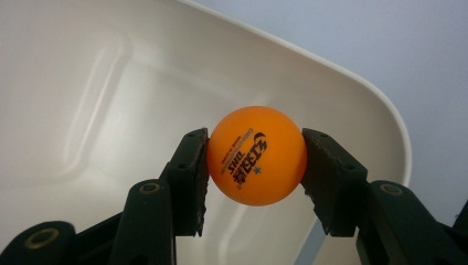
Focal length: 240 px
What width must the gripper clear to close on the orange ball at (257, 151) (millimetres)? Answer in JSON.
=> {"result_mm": 38}
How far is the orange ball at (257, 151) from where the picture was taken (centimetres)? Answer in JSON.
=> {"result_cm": 8.3}
